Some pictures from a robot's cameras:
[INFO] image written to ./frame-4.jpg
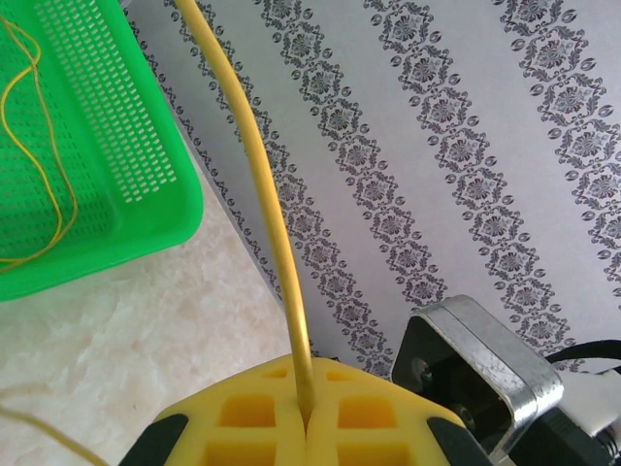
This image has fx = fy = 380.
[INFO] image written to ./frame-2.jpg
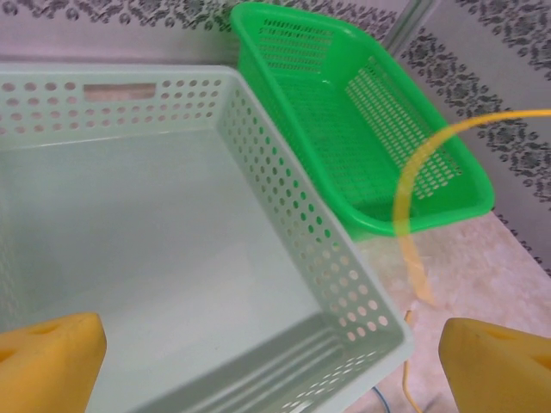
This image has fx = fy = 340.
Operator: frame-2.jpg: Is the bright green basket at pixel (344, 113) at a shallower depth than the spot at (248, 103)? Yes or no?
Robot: No
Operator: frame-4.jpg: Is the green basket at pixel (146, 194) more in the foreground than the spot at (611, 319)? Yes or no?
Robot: Yes
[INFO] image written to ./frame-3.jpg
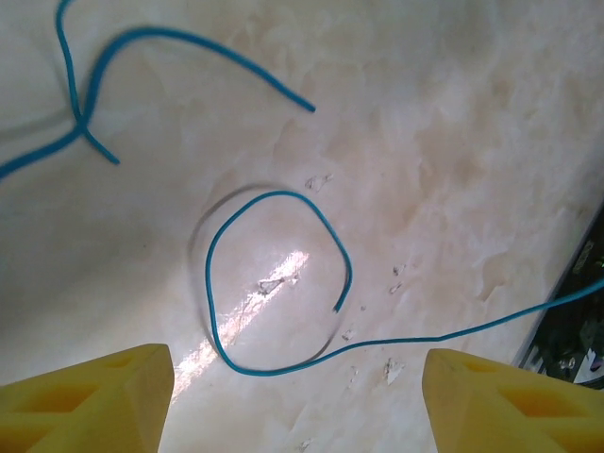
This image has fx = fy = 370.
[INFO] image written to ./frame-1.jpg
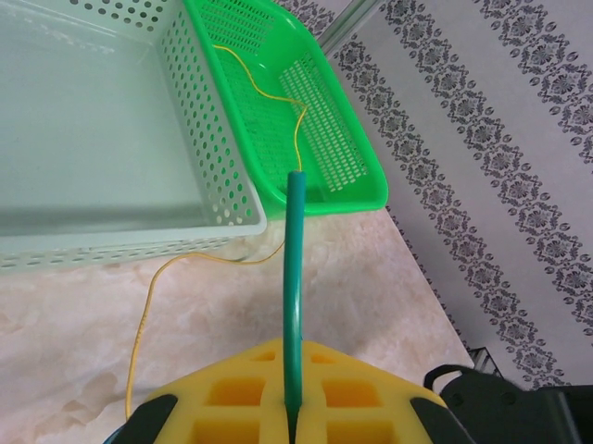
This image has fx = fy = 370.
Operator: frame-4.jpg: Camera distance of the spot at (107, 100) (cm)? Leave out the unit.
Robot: 40.6
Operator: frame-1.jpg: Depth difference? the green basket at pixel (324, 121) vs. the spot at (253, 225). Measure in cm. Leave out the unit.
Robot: 24.9
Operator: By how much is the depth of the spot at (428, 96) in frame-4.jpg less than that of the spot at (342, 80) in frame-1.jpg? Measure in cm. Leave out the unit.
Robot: 30.6
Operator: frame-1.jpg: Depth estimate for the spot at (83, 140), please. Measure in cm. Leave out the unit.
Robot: 36.2
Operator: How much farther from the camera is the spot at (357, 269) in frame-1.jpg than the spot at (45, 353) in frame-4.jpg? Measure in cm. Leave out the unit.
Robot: 25.8
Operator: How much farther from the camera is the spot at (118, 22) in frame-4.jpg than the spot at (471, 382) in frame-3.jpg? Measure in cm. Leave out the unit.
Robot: 32.0
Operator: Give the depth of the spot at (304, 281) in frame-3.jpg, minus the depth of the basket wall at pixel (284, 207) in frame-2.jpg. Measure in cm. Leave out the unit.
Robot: -18.4
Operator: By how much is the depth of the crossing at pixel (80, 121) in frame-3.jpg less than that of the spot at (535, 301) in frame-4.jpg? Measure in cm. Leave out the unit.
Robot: 43.6
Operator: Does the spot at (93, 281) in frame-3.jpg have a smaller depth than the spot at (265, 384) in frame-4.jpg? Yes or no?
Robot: No
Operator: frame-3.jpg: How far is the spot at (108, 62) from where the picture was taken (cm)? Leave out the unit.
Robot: 12.3
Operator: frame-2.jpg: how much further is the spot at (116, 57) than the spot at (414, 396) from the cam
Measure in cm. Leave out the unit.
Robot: 13.3
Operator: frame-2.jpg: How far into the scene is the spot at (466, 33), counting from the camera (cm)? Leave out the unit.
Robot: 62.0
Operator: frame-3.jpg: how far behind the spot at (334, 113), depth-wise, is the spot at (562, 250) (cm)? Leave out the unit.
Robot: 14.4
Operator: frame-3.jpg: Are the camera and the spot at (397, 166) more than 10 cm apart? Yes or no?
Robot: Yes
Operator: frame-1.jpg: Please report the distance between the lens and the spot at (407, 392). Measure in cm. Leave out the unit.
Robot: 6.6
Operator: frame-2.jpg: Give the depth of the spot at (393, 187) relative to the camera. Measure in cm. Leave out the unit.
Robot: 49.9
